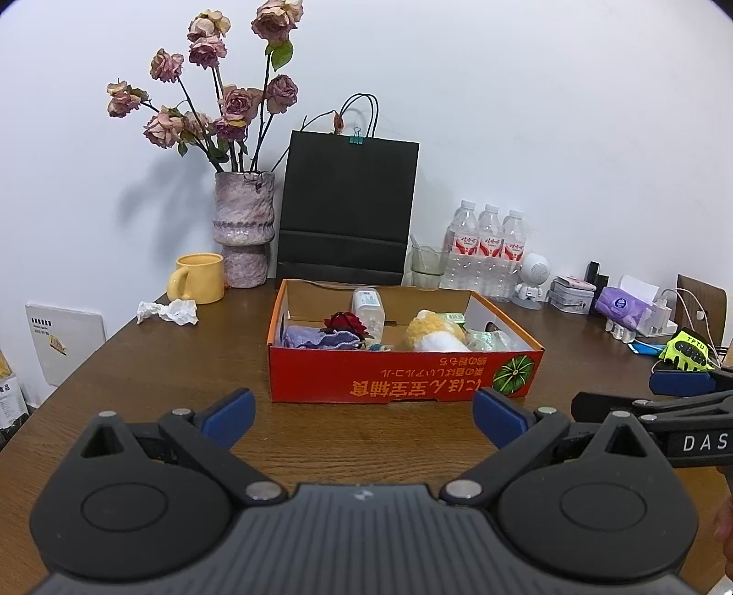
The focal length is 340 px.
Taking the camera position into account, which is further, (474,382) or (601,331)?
(601,331)

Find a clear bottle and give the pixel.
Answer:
[367,309]

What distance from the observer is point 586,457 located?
6.3 cm

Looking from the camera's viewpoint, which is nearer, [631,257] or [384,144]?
[384,144]

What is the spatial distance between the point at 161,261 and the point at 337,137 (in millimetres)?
526

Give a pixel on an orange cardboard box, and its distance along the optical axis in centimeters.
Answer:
(402, 377), 35.9 centimeters

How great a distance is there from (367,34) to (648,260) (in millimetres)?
1049

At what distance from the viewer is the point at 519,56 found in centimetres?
61.0

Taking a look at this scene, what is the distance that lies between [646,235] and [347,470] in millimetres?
1100

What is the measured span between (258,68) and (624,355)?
1.010 metres

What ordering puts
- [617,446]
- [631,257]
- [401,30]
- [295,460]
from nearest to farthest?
[617,446] < [295,460] < [401,30] < [631,257]

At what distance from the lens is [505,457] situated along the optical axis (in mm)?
70

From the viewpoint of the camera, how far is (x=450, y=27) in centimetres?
58.6

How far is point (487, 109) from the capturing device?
0.665m

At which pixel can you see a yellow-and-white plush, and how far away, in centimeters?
(435, 333), 41.8 centimeters

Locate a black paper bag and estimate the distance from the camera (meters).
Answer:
(348,210), 0.638 meters

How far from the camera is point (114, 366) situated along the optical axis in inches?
14.09

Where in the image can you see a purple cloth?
[316, 338]

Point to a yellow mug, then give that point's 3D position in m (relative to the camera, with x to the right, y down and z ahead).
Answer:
[199, 277], at (-0.293, -0.052, 0.558)

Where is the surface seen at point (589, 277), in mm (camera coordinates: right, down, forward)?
(635, -82, 811)

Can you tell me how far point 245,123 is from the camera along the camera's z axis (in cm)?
48.9

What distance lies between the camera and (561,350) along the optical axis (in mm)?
557

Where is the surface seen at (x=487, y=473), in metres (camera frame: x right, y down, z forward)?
(0.027, 0.036, 0.064)
